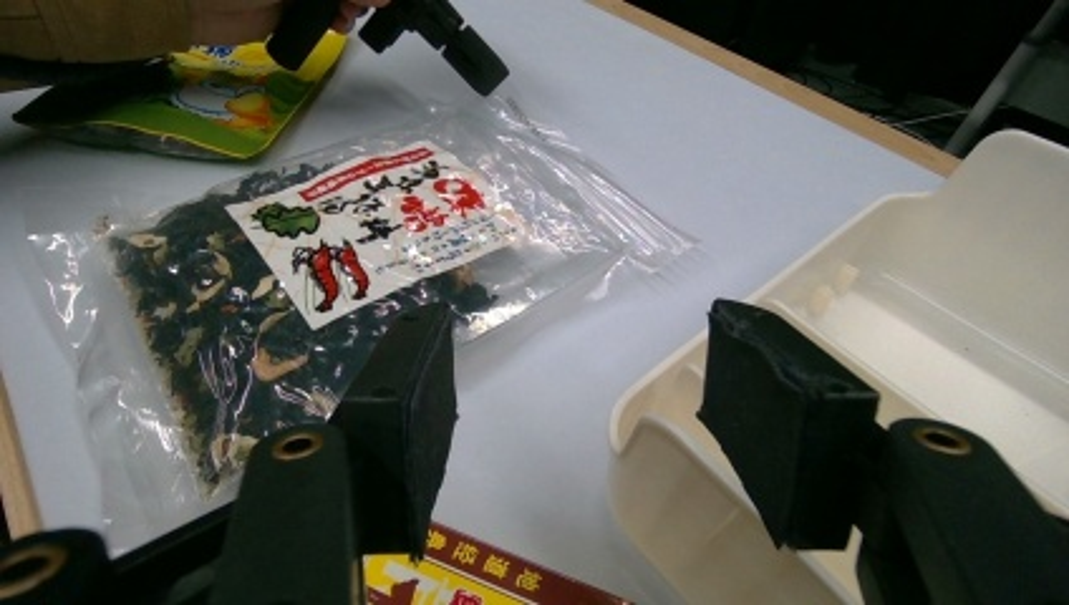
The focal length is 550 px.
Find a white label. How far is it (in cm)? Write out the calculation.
Position in the image: (399, 215)
Opposite edges: (273, 267), (481, 176)
Apparent size = sqrt((481 - 273)^2 + (267 - 176)^2) = 227 px
True size ≈ 12.3 cm
Distance from the camera = focal length * true size / apparent size = 550 * 12.3 / 227 = 29.8 cm
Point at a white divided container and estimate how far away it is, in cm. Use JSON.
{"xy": [926, 296], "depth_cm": 28.1}
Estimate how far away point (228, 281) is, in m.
0.25
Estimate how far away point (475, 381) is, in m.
0.25
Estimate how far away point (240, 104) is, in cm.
35.4
